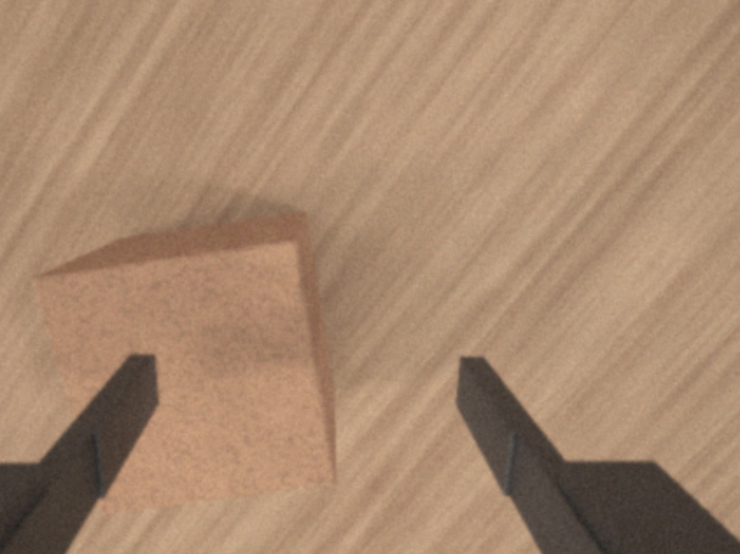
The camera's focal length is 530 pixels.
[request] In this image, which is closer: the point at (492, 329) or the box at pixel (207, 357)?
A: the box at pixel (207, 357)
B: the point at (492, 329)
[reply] A: the box at pixel (207, 357)
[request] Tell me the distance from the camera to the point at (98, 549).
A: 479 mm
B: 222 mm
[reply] B: 222 mm
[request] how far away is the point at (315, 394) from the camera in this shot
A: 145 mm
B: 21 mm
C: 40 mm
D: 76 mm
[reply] A: 145 mm
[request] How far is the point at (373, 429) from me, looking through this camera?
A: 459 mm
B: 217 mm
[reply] B: 217 mm
